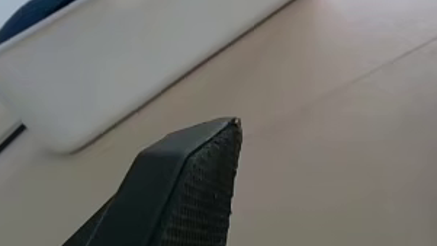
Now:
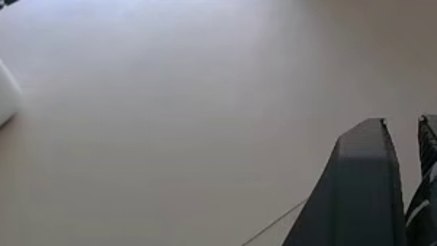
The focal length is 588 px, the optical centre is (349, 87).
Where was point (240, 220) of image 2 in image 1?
out of view
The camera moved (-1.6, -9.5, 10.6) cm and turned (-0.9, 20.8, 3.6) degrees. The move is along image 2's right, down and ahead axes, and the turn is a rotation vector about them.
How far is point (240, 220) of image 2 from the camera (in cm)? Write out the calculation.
Match in image 1: out of view, so can't triangulate
Depth by eye ≈ 20.5 cm
